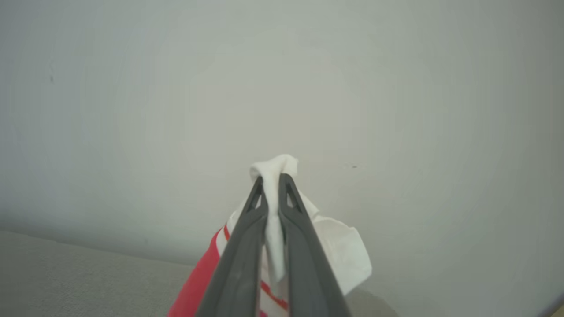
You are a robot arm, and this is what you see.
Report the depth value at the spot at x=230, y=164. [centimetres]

Estimated at 41.5 centimetres.

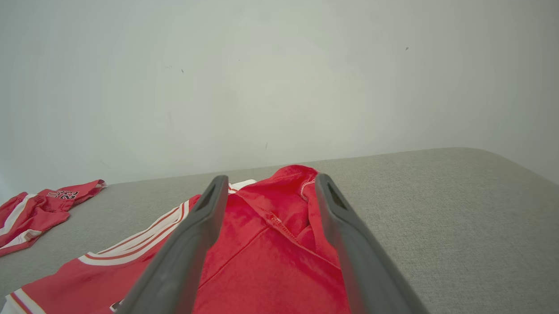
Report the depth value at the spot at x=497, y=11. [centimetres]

Estimated at 47.2 centimetres.

